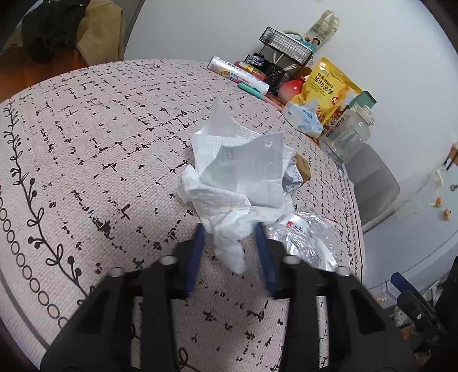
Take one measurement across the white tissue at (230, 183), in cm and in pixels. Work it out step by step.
Physical span ≈ 8.0 cm
Opposite edges: (195, 161), (280, 216)
Apparent span = √((280 - 195)² + (216 - 161)²) = 101 px
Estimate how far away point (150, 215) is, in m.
0.127
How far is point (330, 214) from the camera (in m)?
0.279
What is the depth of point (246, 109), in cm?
37.1
